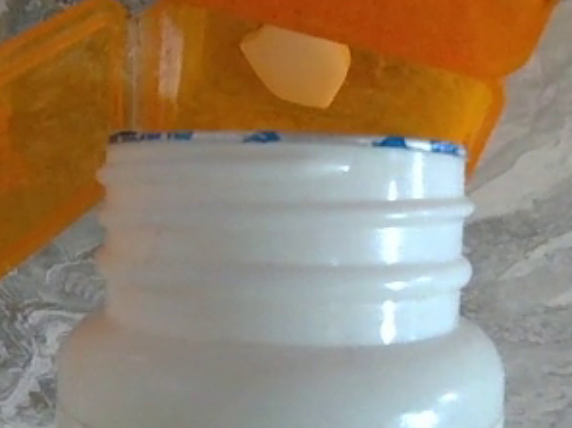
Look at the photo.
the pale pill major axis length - 1 cm.
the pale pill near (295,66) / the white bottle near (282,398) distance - 3 cm.
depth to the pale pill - 8 cm.
